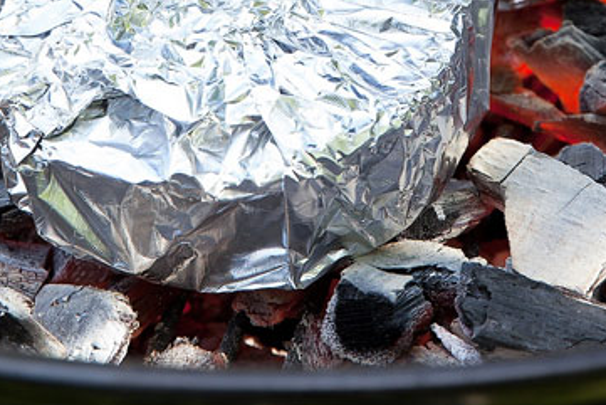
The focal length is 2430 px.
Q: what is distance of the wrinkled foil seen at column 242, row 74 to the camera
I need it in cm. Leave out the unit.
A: 60
